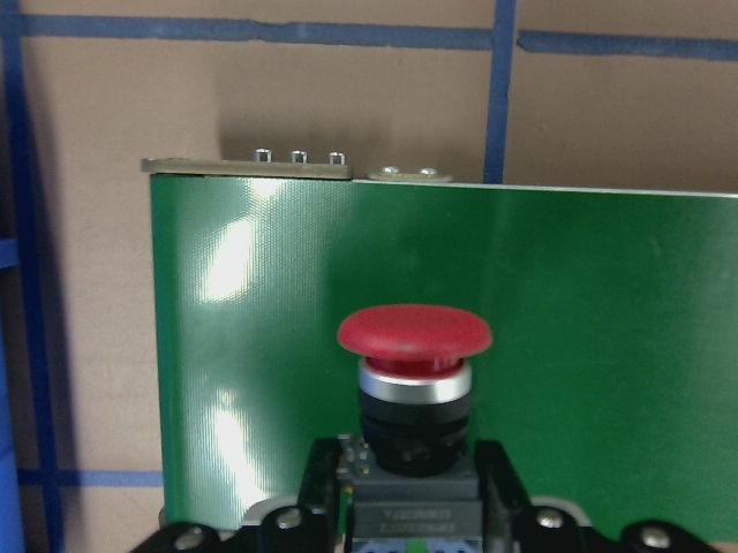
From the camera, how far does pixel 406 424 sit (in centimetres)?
12.9

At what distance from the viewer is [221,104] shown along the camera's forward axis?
0.265 metres

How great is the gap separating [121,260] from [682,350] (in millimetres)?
269

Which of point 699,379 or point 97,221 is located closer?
point 699,379

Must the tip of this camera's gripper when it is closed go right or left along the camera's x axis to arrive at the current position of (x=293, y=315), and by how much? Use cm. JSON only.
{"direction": "left", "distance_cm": 4.4}

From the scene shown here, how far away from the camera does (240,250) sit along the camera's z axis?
0.690ft

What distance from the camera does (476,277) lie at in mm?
215

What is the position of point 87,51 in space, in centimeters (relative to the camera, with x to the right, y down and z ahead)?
(-13.9, -11.1, 25.9)

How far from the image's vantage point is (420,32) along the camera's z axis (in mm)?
259

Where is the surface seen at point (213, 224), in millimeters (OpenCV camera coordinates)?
(-61, -21, 208)

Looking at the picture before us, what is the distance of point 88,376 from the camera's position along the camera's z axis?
0.292m

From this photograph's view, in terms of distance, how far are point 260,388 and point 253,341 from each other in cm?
2.1

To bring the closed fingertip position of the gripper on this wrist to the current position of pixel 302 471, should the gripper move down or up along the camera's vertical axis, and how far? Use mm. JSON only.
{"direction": "down", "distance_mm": 25}

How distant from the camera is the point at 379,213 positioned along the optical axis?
0.209 meters

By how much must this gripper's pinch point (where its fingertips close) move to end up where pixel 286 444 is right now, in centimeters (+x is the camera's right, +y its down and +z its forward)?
(-4.9, 1.3, 6.6)

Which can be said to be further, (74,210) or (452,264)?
(74,210)

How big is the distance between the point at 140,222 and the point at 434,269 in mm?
159

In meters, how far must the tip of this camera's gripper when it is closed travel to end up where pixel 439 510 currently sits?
0.033

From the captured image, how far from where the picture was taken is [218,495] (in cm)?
23.1

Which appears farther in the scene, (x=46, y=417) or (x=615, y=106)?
(x=46, y=417)

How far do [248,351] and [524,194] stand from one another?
0.416 ft

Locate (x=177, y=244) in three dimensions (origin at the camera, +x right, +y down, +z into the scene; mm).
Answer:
(-76, -13, 210)

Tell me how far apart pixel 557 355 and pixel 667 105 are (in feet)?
0.477

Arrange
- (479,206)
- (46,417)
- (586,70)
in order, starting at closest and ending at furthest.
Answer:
(479,206), (586,70), (46,417)

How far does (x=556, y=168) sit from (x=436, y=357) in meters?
0.178

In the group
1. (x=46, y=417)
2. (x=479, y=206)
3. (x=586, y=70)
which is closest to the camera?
(x=479, y=206)

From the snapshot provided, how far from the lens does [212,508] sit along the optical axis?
23.2cm
